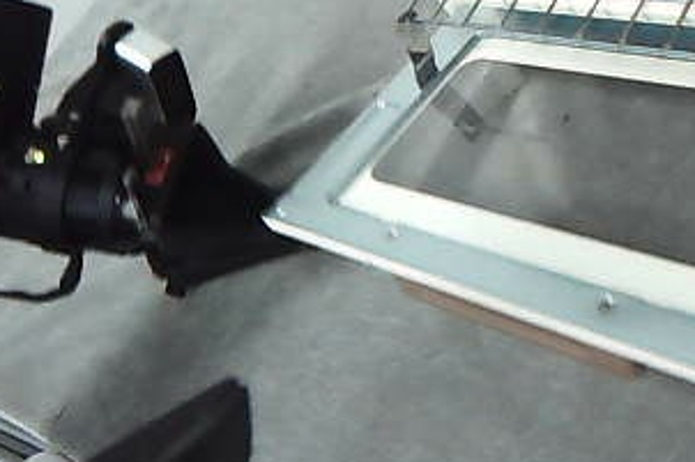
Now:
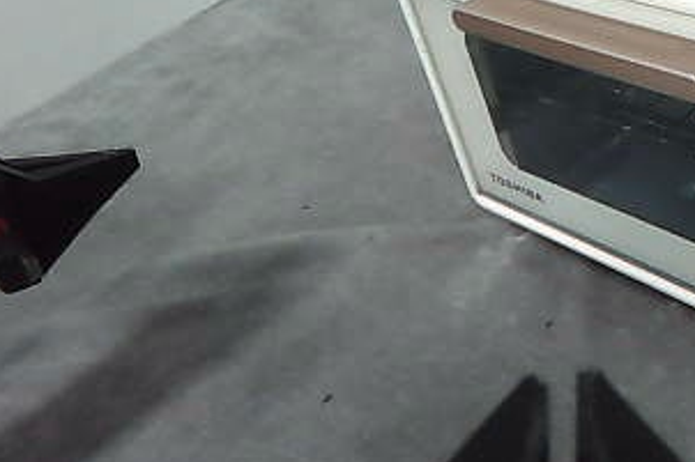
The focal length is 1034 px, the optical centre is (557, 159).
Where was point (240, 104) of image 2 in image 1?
[217, 9]
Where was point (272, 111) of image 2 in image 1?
[249, 5]
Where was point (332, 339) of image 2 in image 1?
hidden
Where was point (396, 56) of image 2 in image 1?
out of view
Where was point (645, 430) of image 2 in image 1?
on the gripper
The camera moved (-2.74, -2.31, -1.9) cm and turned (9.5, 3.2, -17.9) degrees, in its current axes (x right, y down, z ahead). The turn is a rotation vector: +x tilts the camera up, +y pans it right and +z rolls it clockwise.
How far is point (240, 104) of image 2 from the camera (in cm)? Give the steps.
In image 1: (217, 9)
Lens distortion: small
Corrected for the turn = (217, 9) rotated by (-9.5, -3.2, 17.9) degrees = (196, 72)
Parallax in x = 196 − 240 = -44 px
Pixels from centre = 196 − 557 = -361 px
Depth = (focal length × move right − pixels from centre × move ahead) / parallax = (1034 × (-2.74) − (-361) × (-1.9)) / (-44) = (-2833.16 − 685.9) / (-44) = -3519.06 / (-44) = 80.0 cm
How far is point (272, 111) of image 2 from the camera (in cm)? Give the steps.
In image 1: (249, 5)
Lens distortion: small
Corrected for the turn = (249, 5) rotated by (-9.5, -3.2, 17.9) degrees = (228, 78)
Parallax in x = 228 − 272 = -44 px
Pixels from centre = 228 − 557 = -329 px
Depth = (focal length × move right − pixels from centre × move ahead) / parallax = (1034 × (-2.74) − (-329) × (-1.9)) / (-44) = (-2833.16 − 625.1) / (-44) = -3458.26 / (-44) = 78.6 cm
